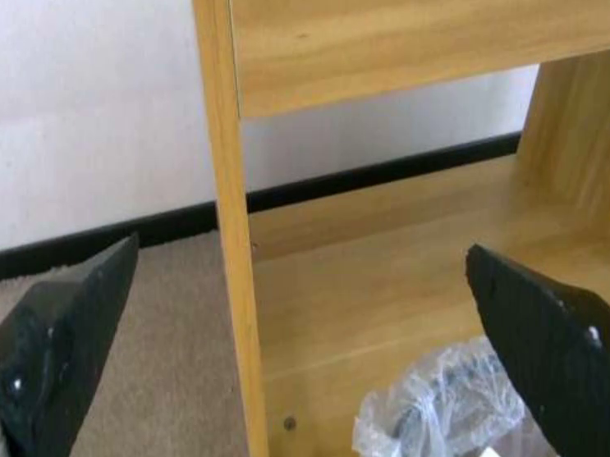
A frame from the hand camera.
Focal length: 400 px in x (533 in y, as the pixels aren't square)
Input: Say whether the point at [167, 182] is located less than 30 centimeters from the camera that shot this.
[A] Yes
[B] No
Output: [B]
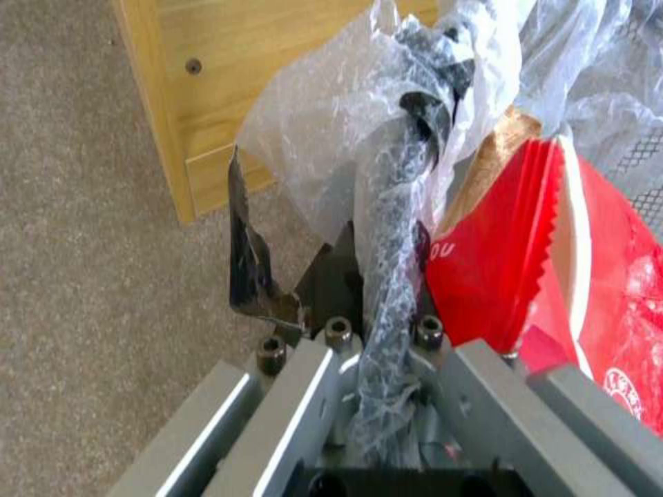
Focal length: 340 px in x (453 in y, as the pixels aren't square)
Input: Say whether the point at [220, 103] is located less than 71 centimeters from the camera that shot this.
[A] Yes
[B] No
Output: [A]
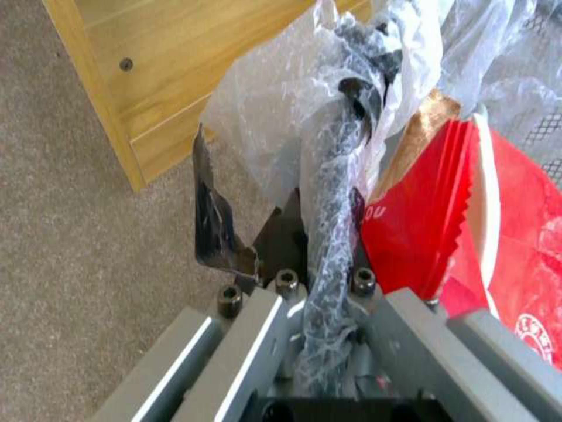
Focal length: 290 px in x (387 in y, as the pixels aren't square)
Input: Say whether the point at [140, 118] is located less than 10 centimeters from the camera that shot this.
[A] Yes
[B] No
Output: [B]
